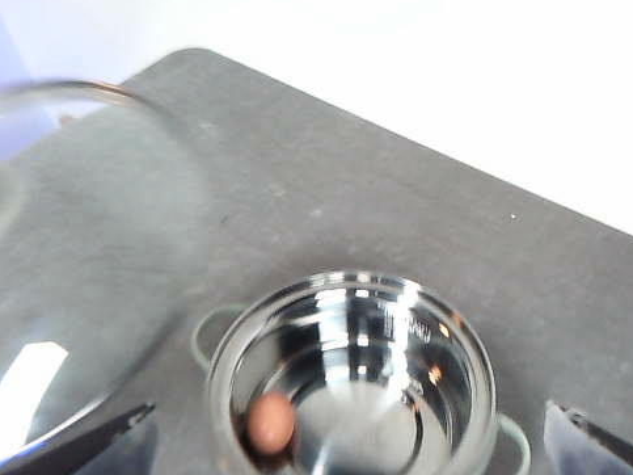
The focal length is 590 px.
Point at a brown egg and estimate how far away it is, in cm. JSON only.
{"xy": [273, 420], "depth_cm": 50.8}
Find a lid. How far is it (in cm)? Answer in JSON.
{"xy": [68, 255], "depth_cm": 73.3}
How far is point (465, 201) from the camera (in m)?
0.79
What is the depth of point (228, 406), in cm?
47.2
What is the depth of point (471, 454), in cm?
44.6
